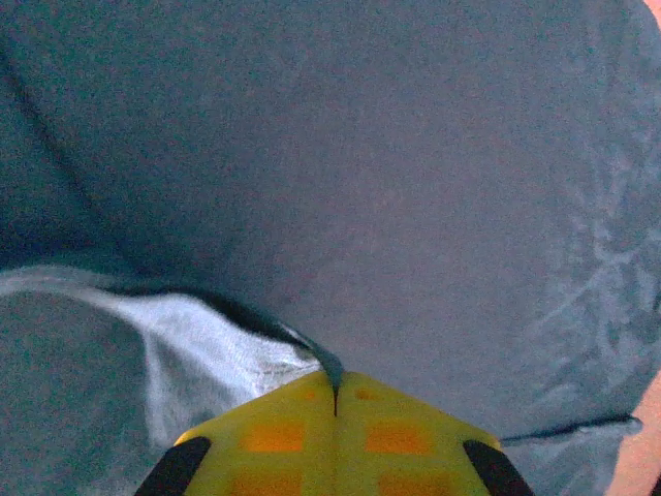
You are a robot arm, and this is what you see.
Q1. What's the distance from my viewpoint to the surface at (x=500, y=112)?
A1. approximately 19.0 cm

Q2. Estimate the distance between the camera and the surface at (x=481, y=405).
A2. approximately 25.5 cm

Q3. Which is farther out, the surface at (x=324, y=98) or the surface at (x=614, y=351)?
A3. the surface at (x=614, y=351)

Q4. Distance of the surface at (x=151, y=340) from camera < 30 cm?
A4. yes

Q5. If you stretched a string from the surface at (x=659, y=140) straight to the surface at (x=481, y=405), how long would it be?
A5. approximately 21.8 cm

